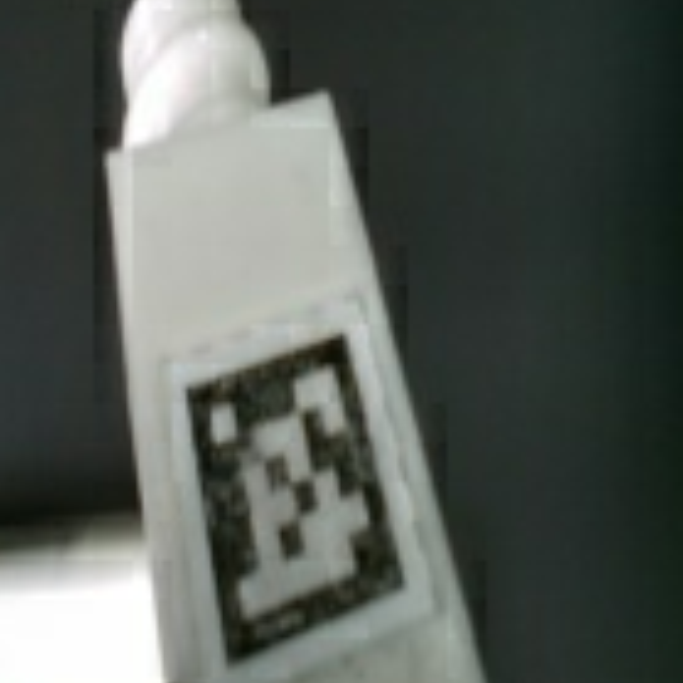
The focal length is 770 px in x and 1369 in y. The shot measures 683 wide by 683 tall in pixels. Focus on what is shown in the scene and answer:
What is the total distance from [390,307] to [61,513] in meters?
0.10

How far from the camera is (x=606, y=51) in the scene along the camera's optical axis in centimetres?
23.6

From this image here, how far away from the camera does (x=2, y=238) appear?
0.663ft

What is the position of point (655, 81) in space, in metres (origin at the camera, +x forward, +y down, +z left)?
(0.238, -0.044, -0.093)

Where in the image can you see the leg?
[272, 356]

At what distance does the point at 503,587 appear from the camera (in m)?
0.23

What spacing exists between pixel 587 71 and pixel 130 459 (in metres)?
0.15

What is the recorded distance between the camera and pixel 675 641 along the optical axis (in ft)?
0.78

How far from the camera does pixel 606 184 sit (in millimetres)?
235

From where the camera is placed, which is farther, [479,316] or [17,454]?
[479,316]

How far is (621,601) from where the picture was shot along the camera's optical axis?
0.23m

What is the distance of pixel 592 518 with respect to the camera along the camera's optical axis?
0.23 metres

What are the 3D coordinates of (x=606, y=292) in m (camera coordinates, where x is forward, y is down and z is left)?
(0.235, -0.008, -0.078)

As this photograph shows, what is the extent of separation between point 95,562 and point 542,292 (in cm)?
13.4

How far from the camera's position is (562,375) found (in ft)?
0.76

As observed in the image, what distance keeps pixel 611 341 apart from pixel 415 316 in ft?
0.20
